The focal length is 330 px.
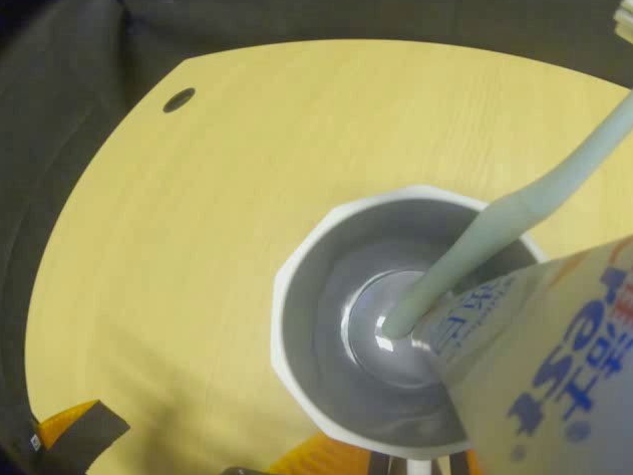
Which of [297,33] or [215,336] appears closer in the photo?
[215,336]

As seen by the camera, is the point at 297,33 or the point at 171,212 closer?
the point at 171,212

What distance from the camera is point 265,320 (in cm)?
22.6

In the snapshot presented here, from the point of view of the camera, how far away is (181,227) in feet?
0.955

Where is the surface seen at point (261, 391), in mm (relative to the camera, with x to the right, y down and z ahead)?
(-47, 120, 205)

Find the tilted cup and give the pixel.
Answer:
(374, 332)

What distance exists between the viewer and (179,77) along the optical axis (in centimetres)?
47.7

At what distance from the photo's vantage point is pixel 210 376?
0.730 ft

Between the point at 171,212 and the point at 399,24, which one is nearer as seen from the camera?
the point at 171,212

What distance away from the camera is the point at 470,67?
0.287 m

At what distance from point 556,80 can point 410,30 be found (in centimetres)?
23.5

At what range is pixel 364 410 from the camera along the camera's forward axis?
0.095 metres

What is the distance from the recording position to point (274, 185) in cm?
27.5

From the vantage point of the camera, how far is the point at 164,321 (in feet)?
0.839

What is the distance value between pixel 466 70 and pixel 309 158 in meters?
0.209

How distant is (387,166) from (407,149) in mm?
26

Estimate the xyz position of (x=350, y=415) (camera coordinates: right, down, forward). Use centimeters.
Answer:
(0.7, 6.2, 8.7)

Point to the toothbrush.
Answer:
(565, 182)

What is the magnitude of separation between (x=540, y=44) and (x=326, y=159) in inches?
13.79
